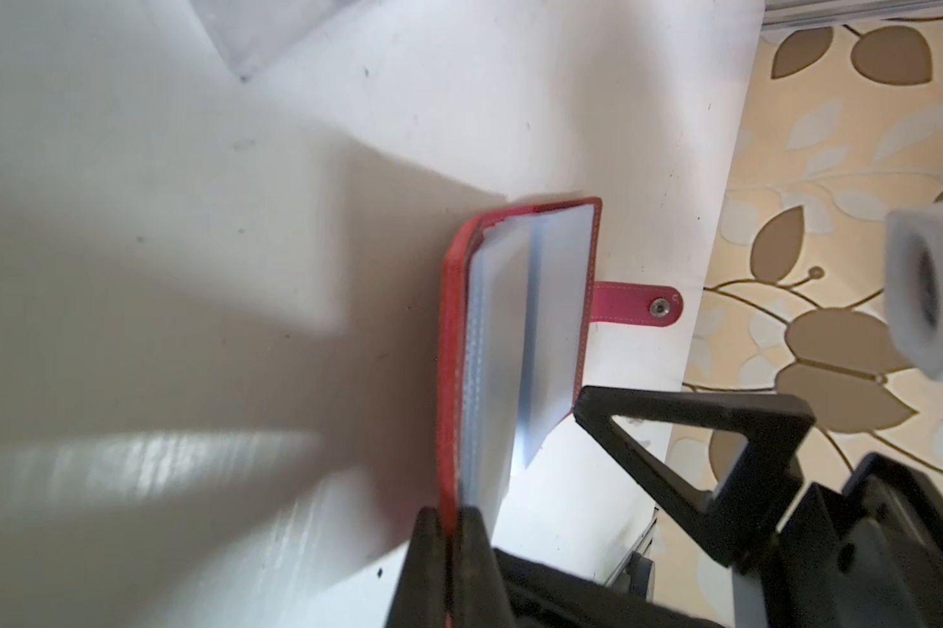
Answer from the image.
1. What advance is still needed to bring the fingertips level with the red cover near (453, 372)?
Around 1.9 cm forward.
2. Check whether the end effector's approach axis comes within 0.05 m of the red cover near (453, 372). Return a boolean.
true
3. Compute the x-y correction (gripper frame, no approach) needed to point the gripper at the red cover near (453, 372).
The gripper should go 0.1 cm right and 2.7 cm up.
